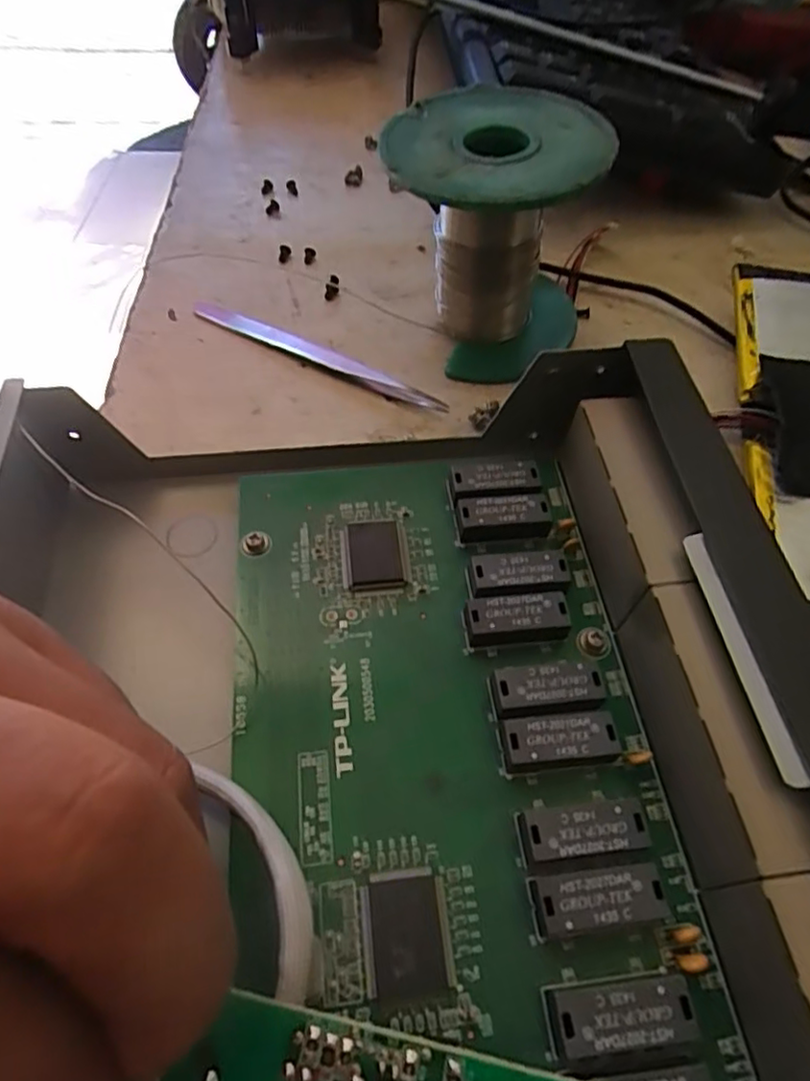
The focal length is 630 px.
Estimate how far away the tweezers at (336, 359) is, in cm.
22.6
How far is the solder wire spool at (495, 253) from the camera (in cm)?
21.3
